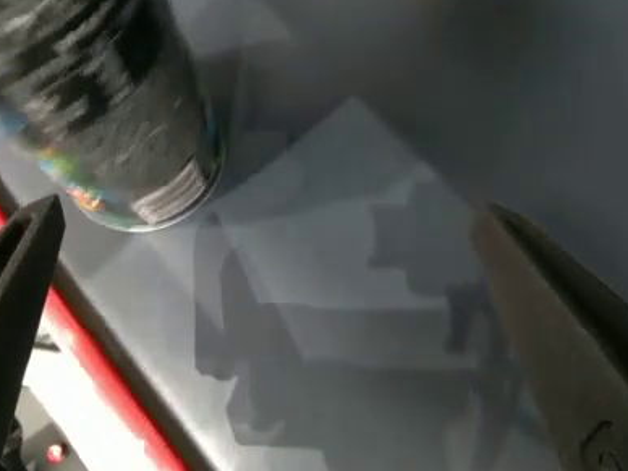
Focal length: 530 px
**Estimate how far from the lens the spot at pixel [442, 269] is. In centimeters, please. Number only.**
22.3

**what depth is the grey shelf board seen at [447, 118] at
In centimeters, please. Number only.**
23.8

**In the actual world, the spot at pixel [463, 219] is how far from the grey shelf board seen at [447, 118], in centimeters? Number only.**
4.5

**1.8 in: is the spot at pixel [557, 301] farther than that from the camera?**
Yep.

